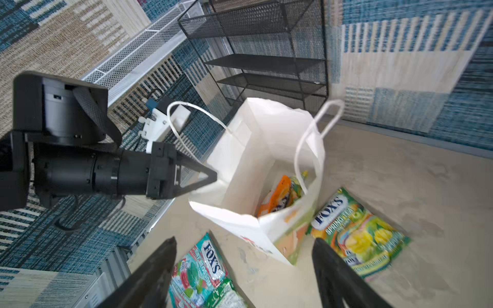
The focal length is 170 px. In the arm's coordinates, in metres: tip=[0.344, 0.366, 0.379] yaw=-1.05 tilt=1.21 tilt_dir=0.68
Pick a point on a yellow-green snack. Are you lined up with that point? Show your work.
Yellow-green snack: at (362, 238)
Where the gripper would land if lowered straight down: (308, 293)
Offset right in the picture ≈ 0.124 m
Offset up in the picture ≈ 0.078 m
Picture right, in the arm's axes = (cos(yaw), sin(yaw)) = (cos(-1.05), sin(-1.05)) = (0.498, -0.867)
Picture up, in the arm's axes = (-sin(yaw), cos(yaw)) = (0.867, 0.498)
Move = offset right × picture right + offset up × picture up = 0.124 × (0.498, -0.867) + 0.078 × (0.867, 0.498) = (0.129, -0.069) m
Goal = tip + move = (0.344, 0.366) + (0.129, -0.069) = (0.473, 0.297) m
Distance to move = √(0.129² + (-0.069)²) = 0.146 m
Lined up (within 0.02 m)? 0.146 ≥ 0.02, so no
